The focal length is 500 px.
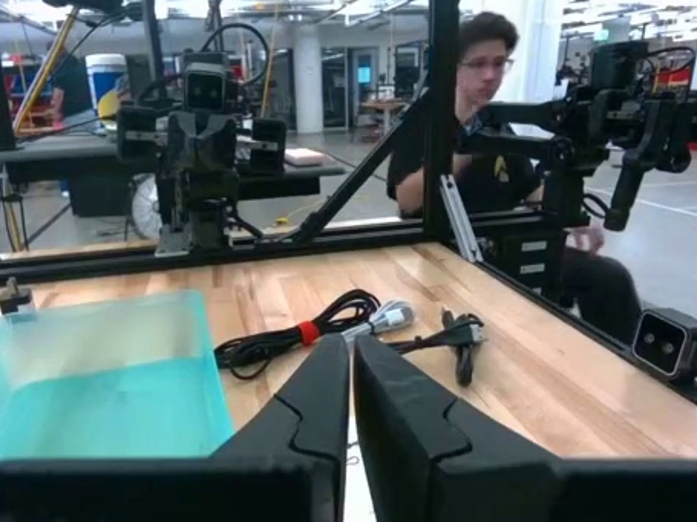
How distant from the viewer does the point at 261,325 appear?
0.457 m

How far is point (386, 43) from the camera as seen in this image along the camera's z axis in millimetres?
3696

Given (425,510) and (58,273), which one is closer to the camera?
(425,510)

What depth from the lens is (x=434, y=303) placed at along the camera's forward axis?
0.509 meters

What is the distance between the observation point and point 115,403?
0.362 meters

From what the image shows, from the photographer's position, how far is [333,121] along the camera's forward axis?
380.9cm

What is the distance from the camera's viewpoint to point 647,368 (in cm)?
41.4

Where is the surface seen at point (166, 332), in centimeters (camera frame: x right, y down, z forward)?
(-16.2, 6.4, 42.6)

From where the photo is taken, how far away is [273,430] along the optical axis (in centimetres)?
6.3

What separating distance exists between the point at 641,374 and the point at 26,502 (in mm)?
463

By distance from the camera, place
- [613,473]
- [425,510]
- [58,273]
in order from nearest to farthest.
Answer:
[613,473], [425,510], [58,273]

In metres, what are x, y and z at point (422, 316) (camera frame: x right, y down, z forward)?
(0.069, 0.053, 0.484)

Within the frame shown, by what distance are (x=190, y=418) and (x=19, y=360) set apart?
0.534 feet

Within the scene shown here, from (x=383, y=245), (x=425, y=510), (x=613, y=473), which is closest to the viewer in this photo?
(x=613, y=473)

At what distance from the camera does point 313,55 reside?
140.57 inches

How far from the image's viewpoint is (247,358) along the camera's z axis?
400 mm

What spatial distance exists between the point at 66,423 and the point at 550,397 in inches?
14.04

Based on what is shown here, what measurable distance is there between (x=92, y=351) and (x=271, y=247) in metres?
0.278

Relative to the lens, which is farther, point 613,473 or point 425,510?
point 425,510

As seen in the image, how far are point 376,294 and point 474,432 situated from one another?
46.9cm

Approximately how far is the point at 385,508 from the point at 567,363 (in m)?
0.388

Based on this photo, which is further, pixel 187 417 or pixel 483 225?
pixel 483 225

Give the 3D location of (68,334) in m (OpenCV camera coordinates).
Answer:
(-0.243, 0.064, 0.408)
